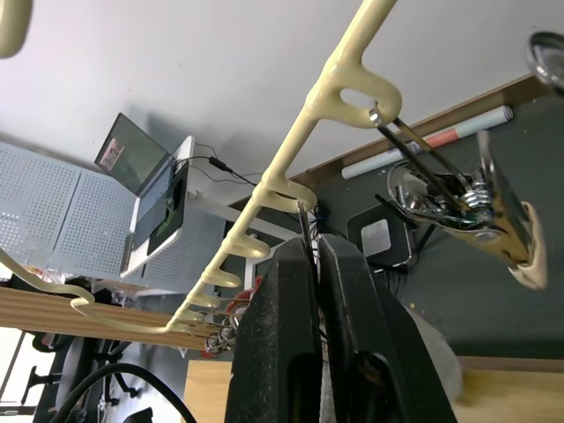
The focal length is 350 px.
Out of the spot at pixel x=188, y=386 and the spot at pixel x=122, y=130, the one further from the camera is the spot at pixel x=122, y=130.
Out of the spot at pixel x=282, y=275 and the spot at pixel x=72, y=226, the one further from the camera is the spot at pixel x=72, y=226.
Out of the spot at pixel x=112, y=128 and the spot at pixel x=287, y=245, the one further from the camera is the spot at pixel x=112, y=128.
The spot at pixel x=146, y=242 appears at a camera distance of 114.8 centimeters.
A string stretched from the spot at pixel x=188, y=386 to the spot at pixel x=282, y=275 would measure 70.0 centimeters.
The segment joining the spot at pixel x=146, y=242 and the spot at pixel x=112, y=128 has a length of 41.0 centimeters.
